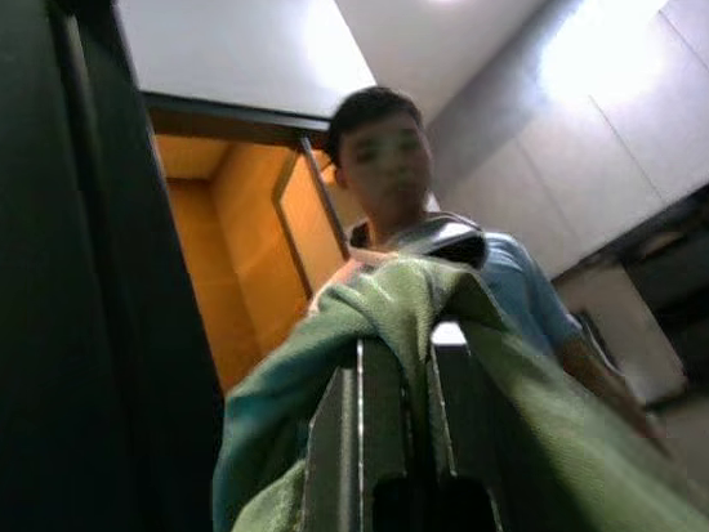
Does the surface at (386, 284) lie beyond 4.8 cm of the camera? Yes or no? yes
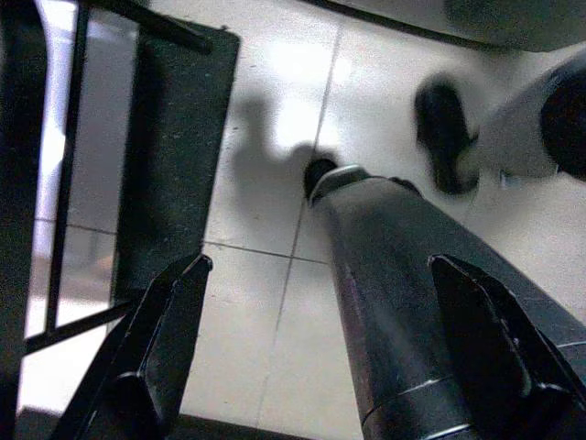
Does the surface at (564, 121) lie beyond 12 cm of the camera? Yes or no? yes
